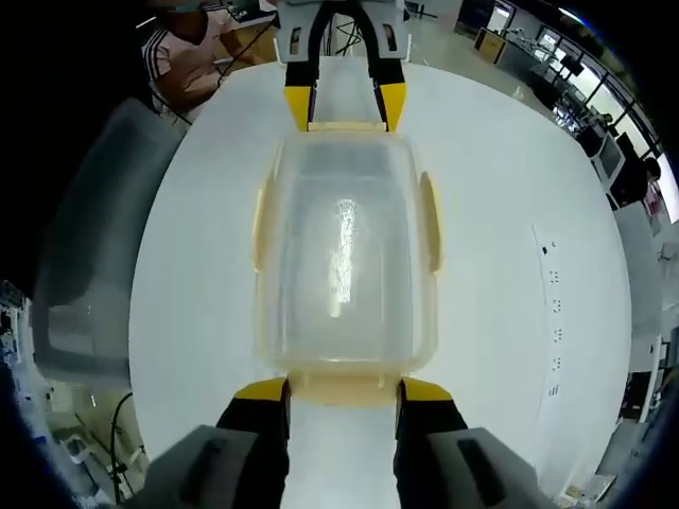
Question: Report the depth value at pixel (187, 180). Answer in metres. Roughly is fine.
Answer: It's about 0.25 m away.

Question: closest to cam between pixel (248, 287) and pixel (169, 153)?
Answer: Pixel (248, 287) is nearer.

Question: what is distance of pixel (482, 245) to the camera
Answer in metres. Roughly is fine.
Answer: Roughly 0.22 m from the viewpoint.

